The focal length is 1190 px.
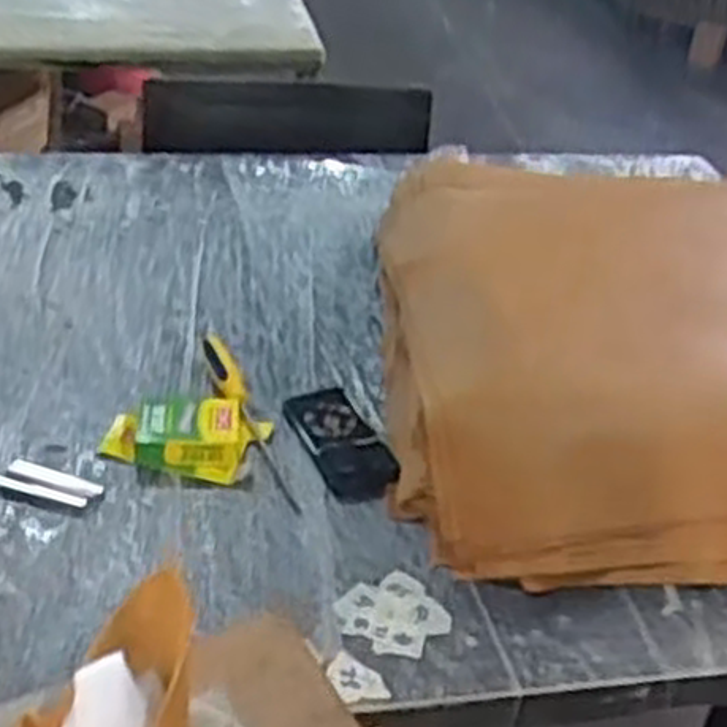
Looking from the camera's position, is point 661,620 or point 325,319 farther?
point 325,319

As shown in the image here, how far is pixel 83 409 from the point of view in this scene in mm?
1382

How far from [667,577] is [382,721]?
33.1 centimetres

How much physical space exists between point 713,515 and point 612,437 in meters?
0.132

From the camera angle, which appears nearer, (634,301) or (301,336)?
(634,301)

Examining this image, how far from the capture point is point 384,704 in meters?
1.099

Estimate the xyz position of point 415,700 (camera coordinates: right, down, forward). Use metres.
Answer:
(0.048, 0.307, 1.104)

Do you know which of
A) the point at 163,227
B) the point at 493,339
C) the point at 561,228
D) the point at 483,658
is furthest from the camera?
the point at 163,227

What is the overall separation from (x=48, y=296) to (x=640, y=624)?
0.842 meters

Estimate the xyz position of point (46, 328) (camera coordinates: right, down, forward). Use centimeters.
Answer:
(-39.5, -4.4, 150.3)

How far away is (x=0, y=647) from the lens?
1.116m

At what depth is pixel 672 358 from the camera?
128.6cm

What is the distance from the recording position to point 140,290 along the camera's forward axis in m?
1.583

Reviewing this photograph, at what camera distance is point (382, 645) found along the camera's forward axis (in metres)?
1.141

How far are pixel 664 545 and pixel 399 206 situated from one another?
64.2 cm

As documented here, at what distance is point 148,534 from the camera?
122.5 centimetres

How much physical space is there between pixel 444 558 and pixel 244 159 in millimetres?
865

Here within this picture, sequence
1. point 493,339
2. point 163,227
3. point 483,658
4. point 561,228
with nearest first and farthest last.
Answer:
point 483,658, point 493,339, point 561,228, point 163,227

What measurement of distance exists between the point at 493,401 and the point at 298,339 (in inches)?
14.54

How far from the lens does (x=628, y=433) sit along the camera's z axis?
4.005 ft

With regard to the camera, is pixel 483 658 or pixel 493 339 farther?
pixel 493 339

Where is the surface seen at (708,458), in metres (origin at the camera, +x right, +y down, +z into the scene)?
(0.358, 0.098, 1.232)

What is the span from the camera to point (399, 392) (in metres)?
1.346
